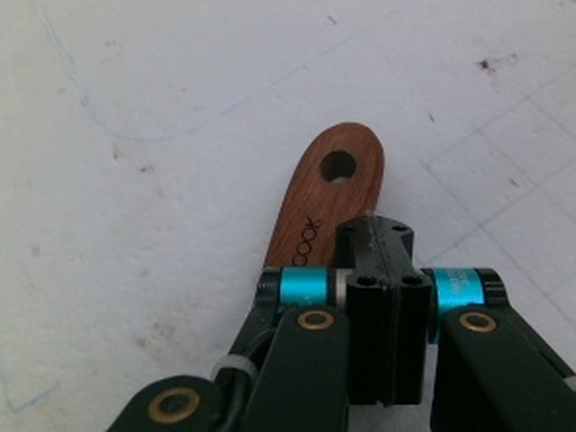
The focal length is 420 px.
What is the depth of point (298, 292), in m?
0.077
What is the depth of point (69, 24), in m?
0.175
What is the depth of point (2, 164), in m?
0.147
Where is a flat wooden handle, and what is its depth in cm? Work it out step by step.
Pixel: (324, 203)
Endpoints: (289, 187), (366, 213)
Size in the image = sqrt((366 - 289)^2 + (213 - 187)^2) = 81 px
Actual size: about 2.1 cm
Distance from the camera = focal length * actual size / size in the image = 420 * 2.1 / 81 = 10.9 cm
